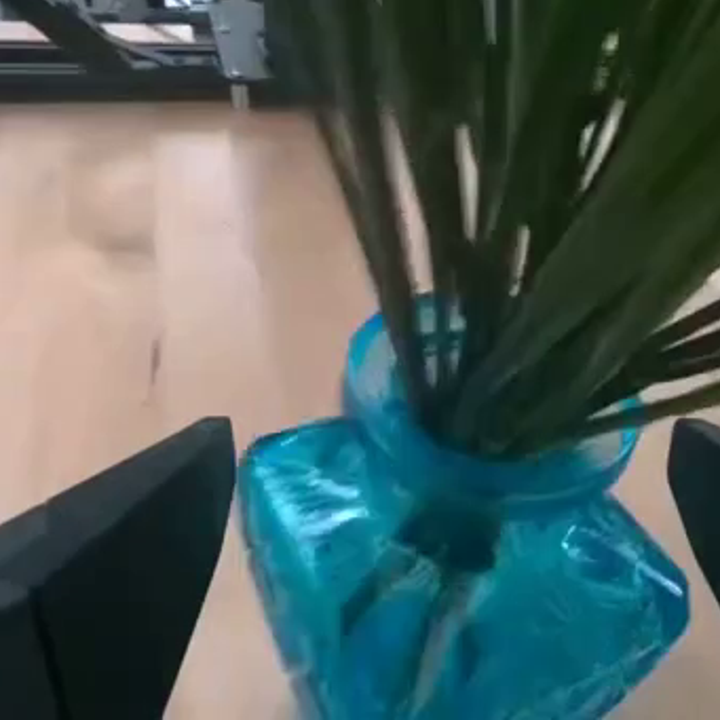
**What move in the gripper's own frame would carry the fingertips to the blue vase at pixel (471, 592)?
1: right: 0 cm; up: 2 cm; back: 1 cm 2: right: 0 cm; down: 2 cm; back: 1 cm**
2: right: 0 cm; down: 2 cm; back: 1 cm

